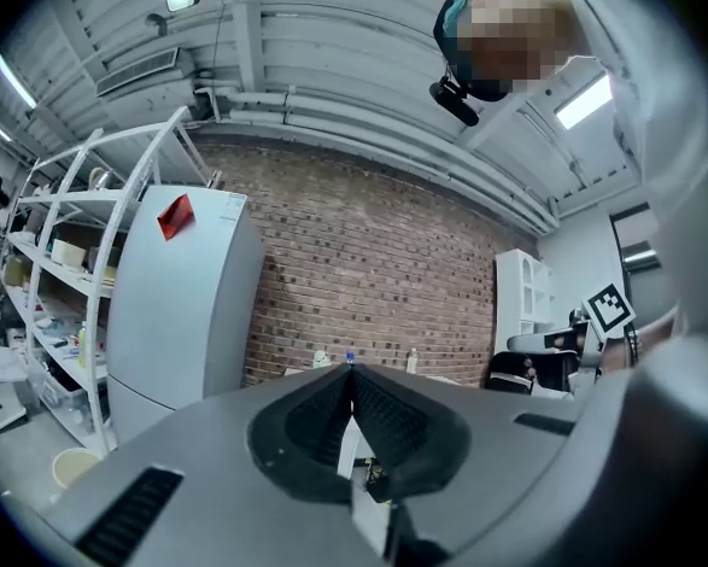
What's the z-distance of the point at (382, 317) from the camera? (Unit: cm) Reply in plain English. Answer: The z-distance from the camera to the point at (382, 317) is 127.5 centimeters.
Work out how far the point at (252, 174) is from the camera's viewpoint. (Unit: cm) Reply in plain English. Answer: Looking through the camera, the point at (252, 174) is about 116.1 centimeters away.
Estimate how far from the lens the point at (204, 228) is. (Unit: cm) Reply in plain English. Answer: In camera coordinates, the point at (204, 228) has a depth of 51.1 centimeters.
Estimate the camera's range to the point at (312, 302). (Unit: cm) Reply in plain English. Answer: From where the picture was taken, the point at (312, 302) is about 116.7 centimeters away.
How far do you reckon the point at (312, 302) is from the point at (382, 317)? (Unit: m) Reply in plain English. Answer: The straight-line distance between the point at (312, 302) and the point at (382, 317) is 0.500 meters.
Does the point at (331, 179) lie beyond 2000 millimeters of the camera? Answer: No
